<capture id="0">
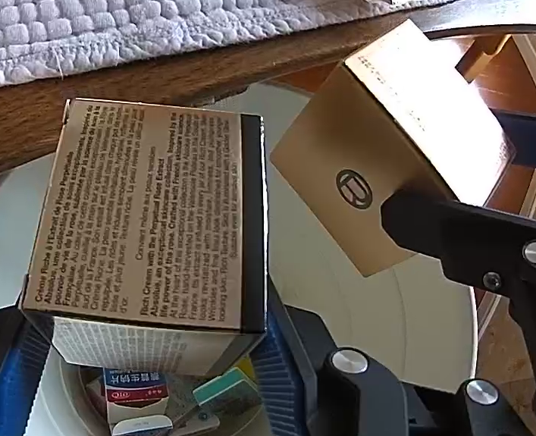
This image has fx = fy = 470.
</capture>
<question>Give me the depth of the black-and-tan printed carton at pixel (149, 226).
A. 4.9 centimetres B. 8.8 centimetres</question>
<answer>B.</answer>
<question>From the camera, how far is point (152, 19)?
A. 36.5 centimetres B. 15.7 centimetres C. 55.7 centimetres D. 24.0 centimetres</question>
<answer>B.</answer>
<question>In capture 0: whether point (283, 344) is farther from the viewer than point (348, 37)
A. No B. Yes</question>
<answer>A.</answer>
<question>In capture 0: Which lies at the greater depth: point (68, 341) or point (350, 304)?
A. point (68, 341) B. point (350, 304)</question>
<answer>B.</answer>
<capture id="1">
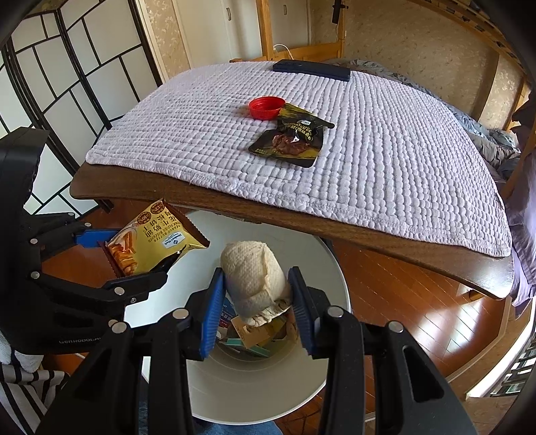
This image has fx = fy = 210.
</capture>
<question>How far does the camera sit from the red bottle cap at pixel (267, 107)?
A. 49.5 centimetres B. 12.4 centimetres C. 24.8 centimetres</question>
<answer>C.</answer>
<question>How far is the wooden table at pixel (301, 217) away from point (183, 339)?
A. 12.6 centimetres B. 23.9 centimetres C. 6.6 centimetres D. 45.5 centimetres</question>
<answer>A.</answer>
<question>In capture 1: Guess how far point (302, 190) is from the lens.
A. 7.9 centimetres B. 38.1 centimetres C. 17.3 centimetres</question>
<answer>C.</answer>
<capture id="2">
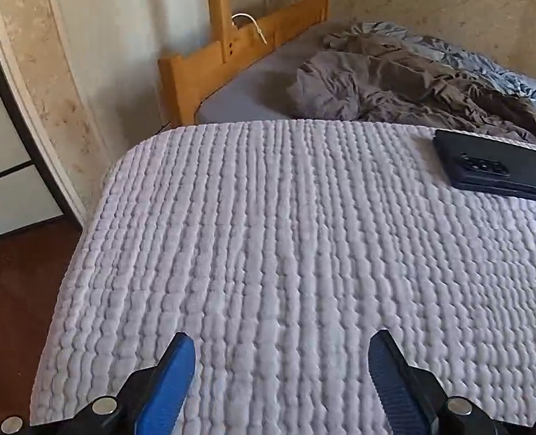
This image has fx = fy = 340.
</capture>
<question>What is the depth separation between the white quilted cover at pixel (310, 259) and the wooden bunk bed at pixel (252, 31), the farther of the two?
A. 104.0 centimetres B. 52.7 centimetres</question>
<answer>A.</answer>
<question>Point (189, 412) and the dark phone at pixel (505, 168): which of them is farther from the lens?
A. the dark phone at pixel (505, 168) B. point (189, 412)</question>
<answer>A.</answer>
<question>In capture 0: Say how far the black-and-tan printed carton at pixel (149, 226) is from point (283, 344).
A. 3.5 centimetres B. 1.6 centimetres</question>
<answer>A.</answer>
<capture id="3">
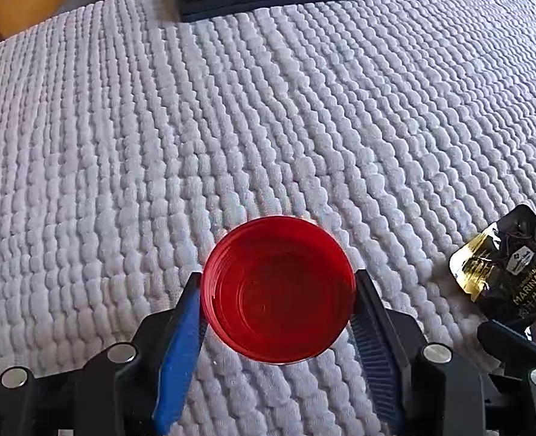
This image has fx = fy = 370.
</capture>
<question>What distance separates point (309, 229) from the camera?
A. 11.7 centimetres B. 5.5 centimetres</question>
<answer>A.</answer>
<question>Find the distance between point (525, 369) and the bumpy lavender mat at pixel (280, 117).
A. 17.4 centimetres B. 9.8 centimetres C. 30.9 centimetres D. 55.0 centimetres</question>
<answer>A.</answer>
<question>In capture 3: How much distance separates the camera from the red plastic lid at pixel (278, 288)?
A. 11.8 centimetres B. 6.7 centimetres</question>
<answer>A.</answer>
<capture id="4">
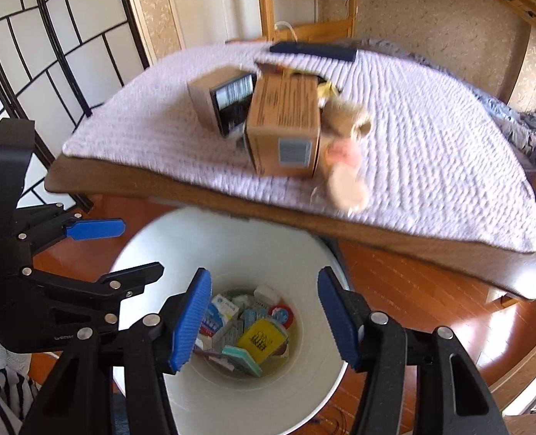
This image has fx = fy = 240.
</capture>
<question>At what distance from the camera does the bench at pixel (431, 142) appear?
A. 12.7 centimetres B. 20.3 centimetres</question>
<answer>B.</answer>
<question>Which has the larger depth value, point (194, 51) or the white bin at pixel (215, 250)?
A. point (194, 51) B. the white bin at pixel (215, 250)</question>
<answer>A.</answer>
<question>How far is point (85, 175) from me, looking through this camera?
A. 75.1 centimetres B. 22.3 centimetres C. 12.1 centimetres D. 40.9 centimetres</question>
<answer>B.</answer>
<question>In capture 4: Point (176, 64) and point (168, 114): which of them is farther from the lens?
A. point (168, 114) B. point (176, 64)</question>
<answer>B.</answer>
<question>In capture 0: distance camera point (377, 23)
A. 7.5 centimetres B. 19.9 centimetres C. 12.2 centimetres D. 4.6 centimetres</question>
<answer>B.</answer>
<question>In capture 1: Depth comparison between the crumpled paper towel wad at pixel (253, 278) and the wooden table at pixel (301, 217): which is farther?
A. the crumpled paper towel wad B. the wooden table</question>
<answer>B.</answer>
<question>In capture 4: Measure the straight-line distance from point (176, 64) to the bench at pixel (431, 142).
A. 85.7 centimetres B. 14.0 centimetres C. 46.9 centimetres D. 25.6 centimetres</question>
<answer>C.</answer>
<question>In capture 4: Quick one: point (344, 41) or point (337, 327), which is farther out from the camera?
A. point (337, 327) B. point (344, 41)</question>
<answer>B.</answer>
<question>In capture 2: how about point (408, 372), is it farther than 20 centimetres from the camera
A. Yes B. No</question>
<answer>B.</answer>
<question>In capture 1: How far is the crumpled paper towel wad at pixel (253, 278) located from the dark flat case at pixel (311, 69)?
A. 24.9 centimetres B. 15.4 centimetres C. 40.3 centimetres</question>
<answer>C.</answer>
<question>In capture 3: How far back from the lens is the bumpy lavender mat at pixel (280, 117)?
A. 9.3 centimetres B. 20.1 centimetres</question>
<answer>B.</answer>
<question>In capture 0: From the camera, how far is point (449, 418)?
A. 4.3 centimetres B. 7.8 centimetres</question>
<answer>B.</answer>
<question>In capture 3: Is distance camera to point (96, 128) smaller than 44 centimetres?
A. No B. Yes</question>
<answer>B.</answer>
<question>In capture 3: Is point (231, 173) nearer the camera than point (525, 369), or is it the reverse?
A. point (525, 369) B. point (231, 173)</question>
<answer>A.</answer>
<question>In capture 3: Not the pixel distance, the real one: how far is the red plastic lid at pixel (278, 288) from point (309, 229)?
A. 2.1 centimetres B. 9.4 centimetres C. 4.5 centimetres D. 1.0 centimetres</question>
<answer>A.</answer>
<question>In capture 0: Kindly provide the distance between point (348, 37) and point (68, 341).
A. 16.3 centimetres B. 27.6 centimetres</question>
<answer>A.</answer>
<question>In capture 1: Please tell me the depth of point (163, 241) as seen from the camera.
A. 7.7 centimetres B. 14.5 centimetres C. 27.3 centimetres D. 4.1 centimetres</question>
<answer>B.</answer>
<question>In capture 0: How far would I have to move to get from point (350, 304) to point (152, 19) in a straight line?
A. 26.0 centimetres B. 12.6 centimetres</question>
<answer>A.</answer>
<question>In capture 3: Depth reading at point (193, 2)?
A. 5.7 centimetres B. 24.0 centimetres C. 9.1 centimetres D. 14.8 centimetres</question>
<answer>B.</answer>
